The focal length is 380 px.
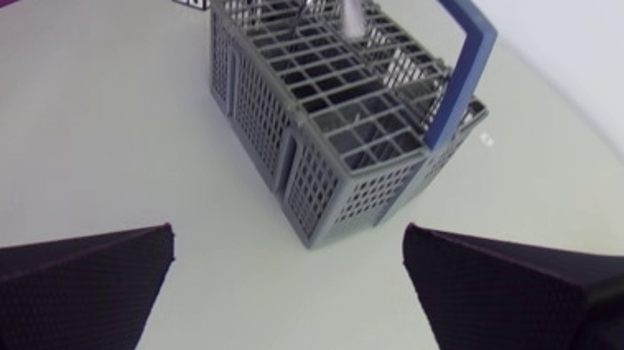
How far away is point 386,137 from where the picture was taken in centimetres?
22.7

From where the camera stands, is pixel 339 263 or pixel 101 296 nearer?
pixel 101 296

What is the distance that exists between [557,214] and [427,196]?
0.19 m

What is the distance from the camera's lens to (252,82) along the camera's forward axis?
280 mm

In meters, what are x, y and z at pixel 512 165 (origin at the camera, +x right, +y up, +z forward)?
(0.249, 0.007, 0.418)

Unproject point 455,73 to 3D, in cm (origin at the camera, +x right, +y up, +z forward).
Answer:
(8.2, 5.6, 19.7)

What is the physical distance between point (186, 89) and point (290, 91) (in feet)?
0.64

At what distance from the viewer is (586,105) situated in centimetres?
52.7

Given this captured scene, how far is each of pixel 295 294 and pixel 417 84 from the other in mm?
186

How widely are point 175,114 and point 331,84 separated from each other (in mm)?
185

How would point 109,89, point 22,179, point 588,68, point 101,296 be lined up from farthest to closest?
point 588,68 → point 109,89 → point 22,179 → point 101,296

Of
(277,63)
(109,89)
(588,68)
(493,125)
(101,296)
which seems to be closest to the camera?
(101,296)

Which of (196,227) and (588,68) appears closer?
(196,227)

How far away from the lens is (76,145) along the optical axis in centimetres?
31.3

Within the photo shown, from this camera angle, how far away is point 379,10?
12.84 inches

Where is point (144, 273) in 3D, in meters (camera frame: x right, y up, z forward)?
(-0.045, -0.028, 0.092)

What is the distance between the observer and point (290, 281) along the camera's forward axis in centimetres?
28.9

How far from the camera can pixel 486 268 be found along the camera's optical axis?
2.92 inches

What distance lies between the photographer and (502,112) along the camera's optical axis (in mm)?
473

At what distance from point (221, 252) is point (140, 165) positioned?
0.371 feet

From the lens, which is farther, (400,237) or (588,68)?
(588,68)

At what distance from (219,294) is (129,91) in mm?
241

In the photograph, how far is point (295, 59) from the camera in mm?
261
